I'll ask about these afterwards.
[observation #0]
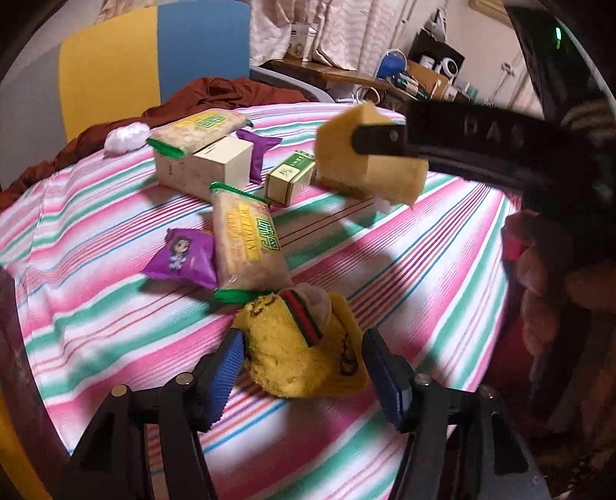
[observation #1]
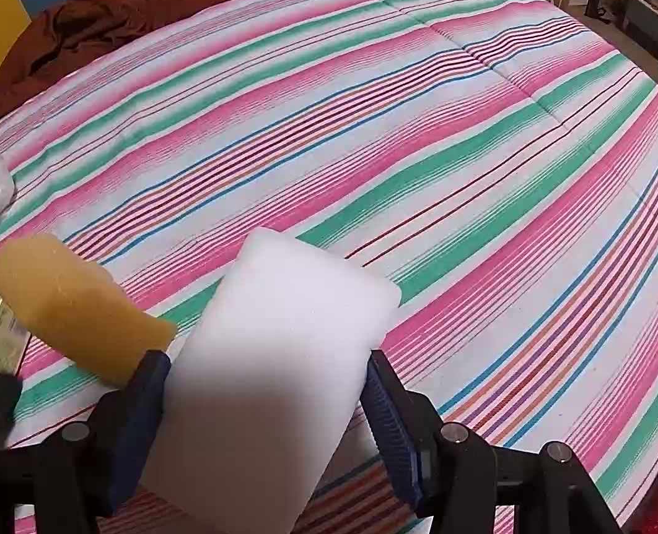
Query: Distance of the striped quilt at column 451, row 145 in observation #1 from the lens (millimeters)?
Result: 209 mm
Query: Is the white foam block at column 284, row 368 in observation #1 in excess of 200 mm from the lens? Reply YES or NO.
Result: NO
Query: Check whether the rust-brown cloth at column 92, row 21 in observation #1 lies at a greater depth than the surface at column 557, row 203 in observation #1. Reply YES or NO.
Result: YES
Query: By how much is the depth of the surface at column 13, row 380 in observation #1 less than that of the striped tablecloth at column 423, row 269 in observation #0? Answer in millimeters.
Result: 82 mm
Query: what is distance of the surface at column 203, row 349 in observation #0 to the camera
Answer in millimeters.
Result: 139 mm
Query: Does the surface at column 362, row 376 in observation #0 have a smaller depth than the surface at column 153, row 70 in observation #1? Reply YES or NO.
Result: YES
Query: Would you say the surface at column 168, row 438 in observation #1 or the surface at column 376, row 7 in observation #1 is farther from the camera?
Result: The surface at column 376, row 7 in observation #1
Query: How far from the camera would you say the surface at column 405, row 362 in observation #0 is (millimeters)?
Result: 84 mm
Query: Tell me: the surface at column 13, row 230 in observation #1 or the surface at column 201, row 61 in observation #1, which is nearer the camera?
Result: The surface at column 13, row 230 in observation #1
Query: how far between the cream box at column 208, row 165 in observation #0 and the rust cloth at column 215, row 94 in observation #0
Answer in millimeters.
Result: 462 mm
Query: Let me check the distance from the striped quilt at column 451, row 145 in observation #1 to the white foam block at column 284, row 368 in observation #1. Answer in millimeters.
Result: 165 mm
